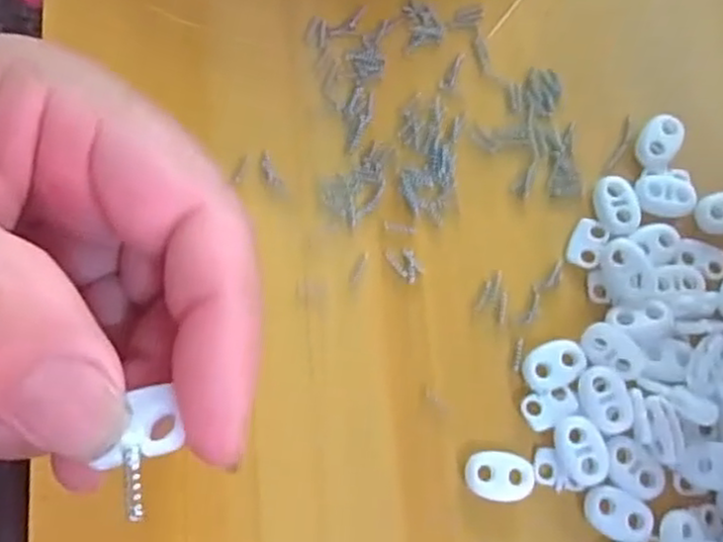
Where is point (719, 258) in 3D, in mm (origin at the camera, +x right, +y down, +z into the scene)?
(130, -4, 263)

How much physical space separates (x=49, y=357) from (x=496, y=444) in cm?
16.5

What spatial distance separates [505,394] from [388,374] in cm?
4.1

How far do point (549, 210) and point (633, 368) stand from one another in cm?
6.4

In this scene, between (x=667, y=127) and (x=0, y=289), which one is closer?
(x=0, y=289)

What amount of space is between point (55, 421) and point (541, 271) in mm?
185

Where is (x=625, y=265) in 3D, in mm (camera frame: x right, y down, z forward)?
(92, -2, 253)

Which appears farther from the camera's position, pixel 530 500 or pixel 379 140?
pixel 379 140

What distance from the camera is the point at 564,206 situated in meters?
0.266

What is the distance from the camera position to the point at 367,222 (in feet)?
0.848

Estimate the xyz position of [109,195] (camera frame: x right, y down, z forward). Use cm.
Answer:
(-4.3, -1.3, 12.4)

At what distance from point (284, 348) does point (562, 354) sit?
95 millimetres

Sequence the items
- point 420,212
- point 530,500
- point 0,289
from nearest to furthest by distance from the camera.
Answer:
point 0,289 → point 530,500 → point 420,212

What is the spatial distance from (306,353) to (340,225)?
0.158 ft

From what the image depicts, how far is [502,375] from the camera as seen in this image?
24.8 cm

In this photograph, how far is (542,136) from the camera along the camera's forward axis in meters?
0.273

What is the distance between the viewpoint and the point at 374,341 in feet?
0.811

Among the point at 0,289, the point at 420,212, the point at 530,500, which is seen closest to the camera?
the point at 0,289

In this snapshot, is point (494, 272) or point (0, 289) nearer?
point (0, 289)

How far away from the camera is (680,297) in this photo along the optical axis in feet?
0.830

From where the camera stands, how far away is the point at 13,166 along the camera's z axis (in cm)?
12.4

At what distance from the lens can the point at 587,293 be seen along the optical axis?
10.15 inches

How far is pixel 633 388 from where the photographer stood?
0.242 m
